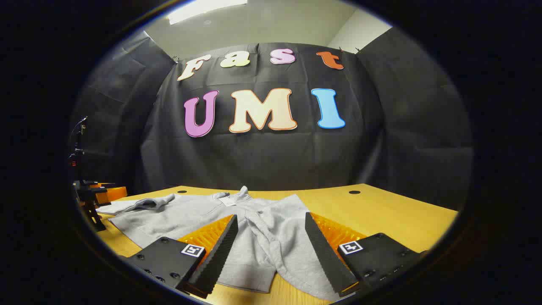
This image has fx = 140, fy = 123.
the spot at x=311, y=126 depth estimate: 27in.
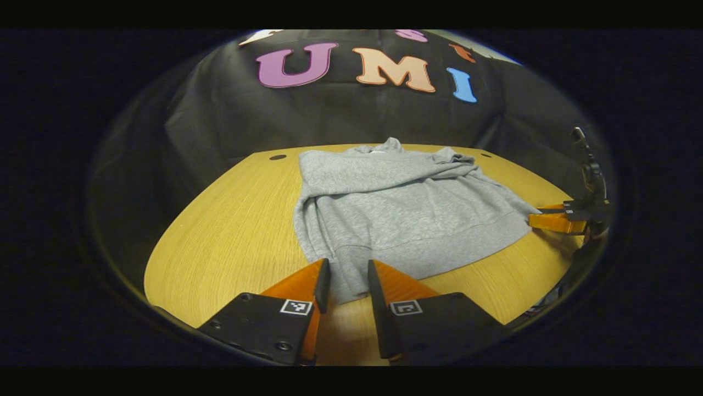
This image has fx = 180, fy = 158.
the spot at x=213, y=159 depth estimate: 20in.
